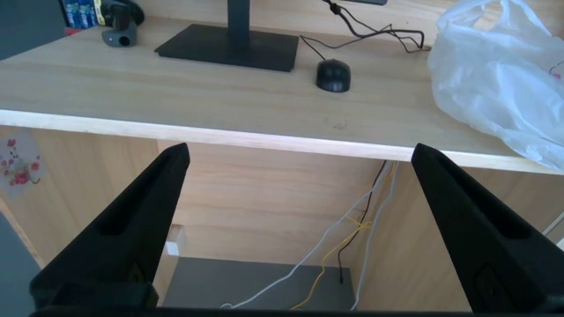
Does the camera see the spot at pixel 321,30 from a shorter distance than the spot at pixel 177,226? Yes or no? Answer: yes
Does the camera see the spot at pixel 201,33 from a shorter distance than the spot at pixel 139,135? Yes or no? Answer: no
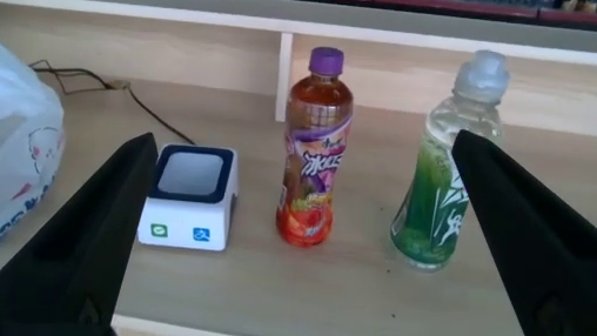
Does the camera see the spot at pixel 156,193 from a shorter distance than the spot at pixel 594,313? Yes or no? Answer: no
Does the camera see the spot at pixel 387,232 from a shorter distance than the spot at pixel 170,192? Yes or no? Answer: no
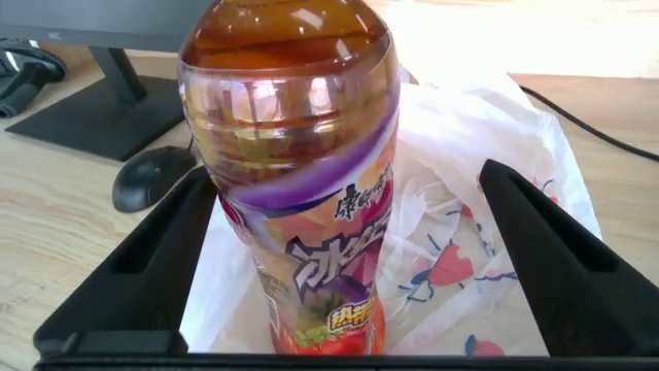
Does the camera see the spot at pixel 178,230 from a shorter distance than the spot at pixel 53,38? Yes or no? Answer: yes
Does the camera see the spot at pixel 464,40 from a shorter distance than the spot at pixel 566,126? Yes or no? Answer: no
